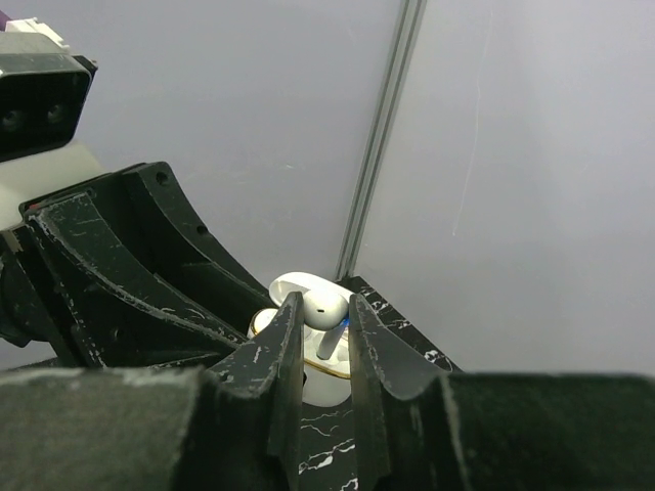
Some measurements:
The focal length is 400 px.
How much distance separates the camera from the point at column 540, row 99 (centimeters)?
56.7 centimeters
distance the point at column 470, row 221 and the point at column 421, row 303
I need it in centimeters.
21.6 centimeters
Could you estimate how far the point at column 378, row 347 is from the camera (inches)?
3.6 inches
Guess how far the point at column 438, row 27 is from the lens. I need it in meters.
0.675 meters
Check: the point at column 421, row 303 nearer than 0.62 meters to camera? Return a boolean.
false
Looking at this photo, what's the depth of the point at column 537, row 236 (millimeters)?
607 millimeters
